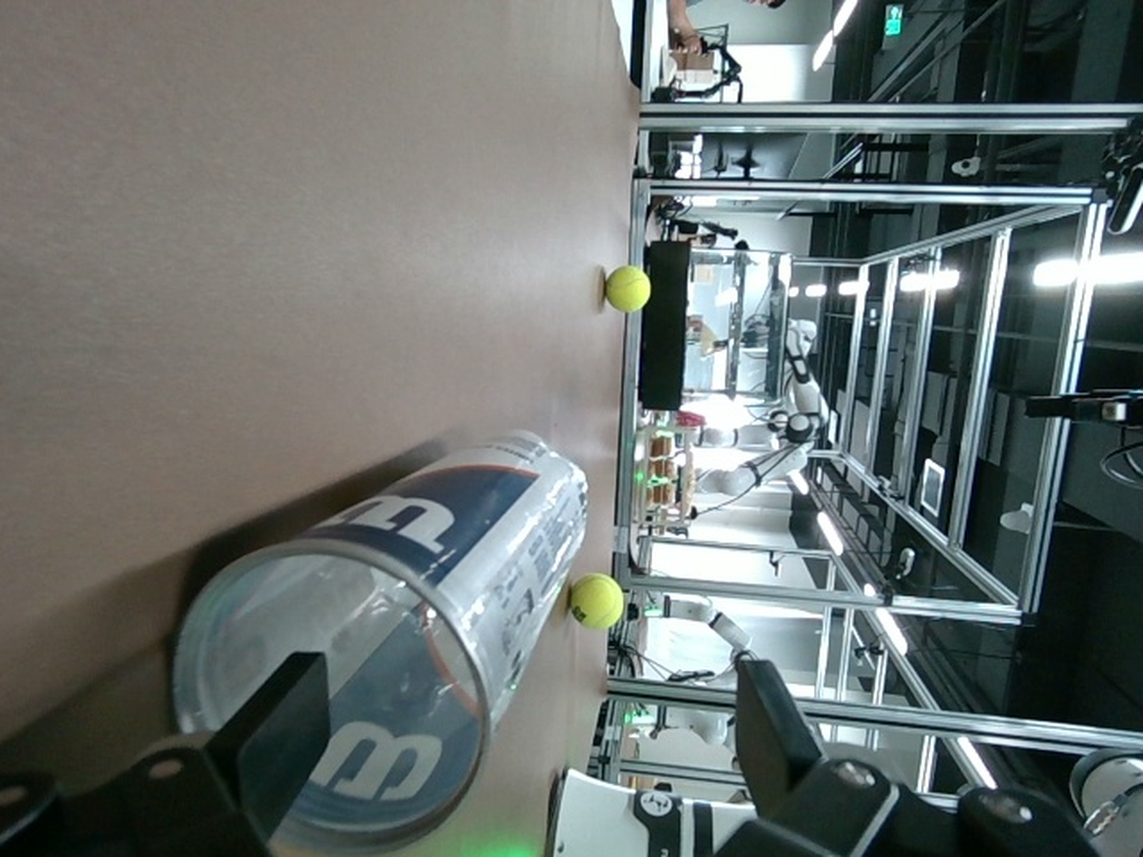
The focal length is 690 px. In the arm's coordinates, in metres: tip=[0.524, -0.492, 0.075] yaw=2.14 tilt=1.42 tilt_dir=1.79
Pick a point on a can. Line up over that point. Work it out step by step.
Can: at (422, 590)
Going straight down, the gripper lands at: (478, 692)
Offset right in the image ≈ 0.006 m (measured parallel to the ground, though from here the point appears left of the landing spot)
Offset up in the image ≈ 0.025 m
Image right, in the arm's axes = (cos(yaw), sin(yaw)) = (cos(2.14), sin(2.14)) = (-0.539, 0.842)
Image up, in the arm's axes = (-sin(yaw), cos(yaw)) = (-0.842, -0.539)
Move = offset right × image right + offset up × image up = 0.006 × (-0.539, 0.842) + 0.025 × (-0.842, -0.539) = (-0.024, -0.008) m
Target = tip + move = (0.524, -0.492) + (-0.024, -0.008) = (0.500, -0.500) m
Length of the move = √((-0.024)² + (-0.008)²) = 0.025 m
Lined up before the move (within 0.02 m)? 0.025 ≥ 0.02, so no
